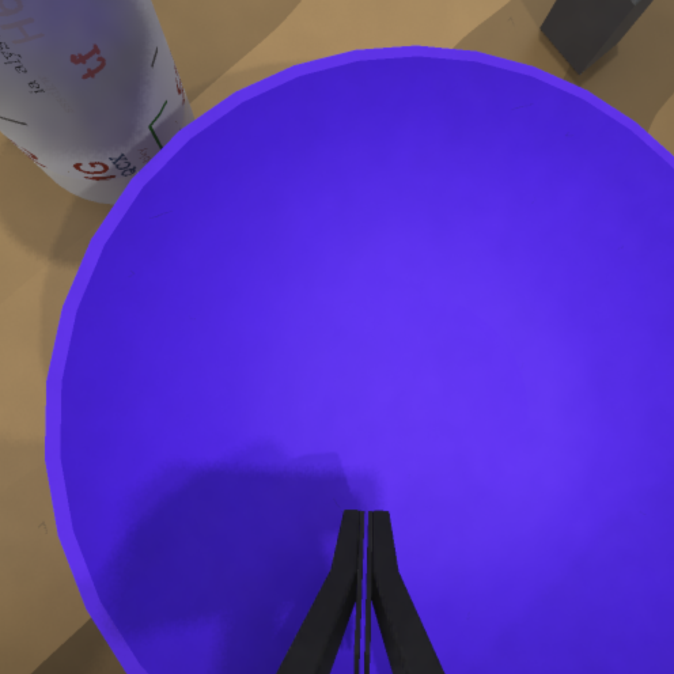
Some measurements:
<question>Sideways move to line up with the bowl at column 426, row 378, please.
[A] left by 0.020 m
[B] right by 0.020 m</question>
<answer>B</answer>
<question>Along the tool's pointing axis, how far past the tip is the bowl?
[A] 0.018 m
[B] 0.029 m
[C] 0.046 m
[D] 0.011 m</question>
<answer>C</answer>
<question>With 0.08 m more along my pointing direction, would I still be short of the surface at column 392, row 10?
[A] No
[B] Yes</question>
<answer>B</answer>
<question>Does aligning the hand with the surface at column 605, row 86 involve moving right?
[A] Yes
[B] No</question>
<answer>A</answer>
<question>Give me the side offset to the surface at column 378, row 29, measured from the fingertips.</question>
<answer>right by 0.003 m</answer>
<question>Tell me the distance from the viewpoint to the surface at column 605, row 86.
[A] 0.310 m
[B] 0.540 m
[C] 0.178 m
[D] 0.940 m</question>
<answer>C</answer>
